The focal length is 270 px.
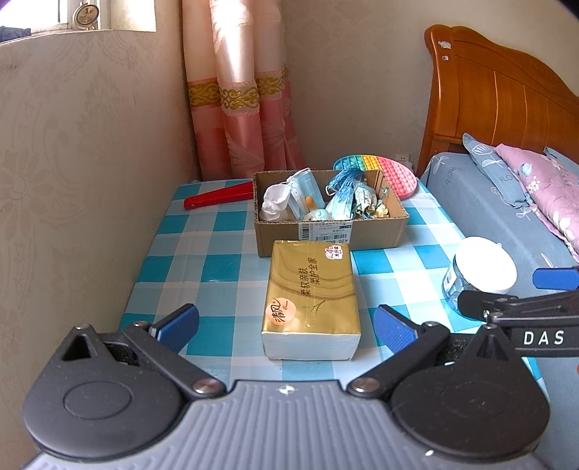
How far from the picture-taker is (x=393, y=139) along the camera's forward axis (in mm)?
1194

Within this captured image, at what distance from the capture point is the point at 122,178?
33.7 centimetres

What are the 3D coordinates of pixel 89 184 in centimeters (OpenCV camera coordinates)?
(-23.7, -7.0, 25.6)

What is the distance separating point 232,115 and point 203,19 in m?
0.27

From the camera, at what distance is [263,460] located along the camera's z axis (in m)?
0.04

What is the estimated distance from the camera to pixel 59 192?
0.666 feet

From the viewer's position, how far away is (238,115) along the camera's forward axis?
0.55 meters

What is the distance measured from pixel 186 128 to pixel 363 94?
2.738 ft

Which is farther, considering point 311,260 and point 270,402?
point 311,260

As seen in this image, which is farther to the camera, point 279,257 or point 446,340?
point 279,257

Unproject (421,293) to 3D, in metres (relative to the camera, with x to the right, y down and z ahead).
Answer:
(0.190, 0.070, 0.342)

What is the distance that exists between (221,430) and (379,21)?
51.84 inches

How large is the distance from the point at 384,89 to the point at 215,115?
0.84m

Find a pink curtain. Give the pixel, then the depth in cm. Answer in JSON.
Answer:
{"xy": [239, 94], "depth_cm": 50.4}

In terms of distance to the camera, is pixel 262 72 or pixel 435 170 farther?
pixel 435 170

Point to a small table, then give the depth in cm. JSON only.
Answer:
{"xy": [217, 267], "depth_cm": 38.9}

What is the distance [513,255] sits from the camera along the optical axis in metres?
0.59

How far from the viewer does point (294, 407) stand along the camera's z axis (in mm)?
53

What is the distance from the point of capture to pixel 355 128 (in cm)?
116.0
